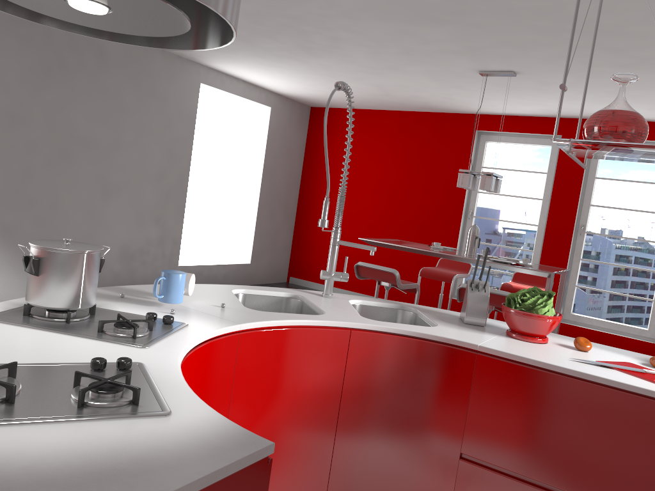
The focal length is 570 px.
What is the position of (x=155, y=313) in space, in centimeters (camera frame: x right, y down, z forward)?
(-50, 20, 166)

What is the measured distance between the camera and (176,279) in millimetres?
1851

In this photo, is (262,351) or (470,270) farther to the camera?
(470,270)

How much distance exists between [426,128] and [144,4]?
643cm

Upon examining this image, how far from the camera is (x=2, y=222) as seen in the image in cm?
479

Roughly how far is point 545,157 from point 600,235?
43.0 inches

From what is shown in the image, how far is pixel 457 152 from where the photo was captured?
709cm

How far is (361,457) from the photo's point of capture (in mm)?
2119

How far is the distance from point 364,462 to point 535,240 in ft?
17.1

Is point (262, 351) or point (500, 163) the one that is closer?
point (262, 351)

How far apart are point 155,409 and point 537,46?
12.9ft

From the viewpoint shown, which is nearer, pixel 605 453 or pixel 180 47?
pixel 180 47

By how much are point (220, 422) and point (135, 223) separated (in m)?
5.27

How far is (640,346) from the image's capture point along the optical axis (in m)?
6.02

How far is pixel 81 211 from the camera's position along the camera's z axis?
17.7 feet

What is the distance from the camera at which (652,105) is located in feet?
17.4

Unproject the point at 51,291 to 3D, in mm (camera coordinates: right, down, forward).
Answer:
(-727, 121, 1495)

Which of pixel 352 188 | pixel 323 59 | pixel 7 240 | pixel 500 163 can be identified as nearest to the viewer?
pixel 7 240

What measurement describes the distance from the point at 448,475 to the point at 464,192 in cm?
536

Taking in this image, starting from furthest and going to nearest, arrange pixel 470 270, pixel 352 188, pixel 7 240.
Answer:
pixel 352 188
pixel 470 270
pixel 7 240

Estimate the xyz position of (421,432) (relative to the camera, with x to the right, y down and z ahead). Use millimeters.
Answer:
(344, 687, 2084)

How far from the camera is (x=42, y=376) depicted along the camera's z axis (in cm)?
112

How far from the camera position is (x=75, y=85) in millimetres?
5136
